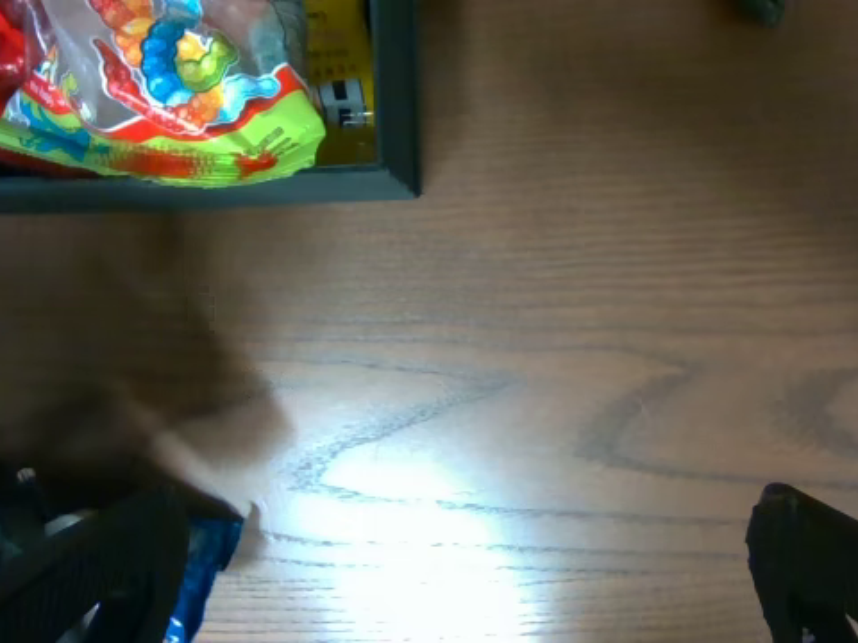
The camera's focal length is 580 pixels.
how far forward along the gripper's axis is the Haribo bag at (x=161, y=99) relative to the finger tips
11.0 centimeters.

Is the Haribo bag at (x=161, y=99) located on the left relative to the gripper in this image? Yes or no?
Yes.

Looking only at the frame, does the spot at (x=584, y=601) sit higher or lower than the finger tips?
Lower.

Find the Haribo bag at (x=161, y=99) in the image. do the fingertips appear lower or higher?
Lower.

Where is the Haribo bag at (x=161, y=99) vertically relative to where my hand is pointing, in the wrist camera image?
Up: 6.0 centimeters.

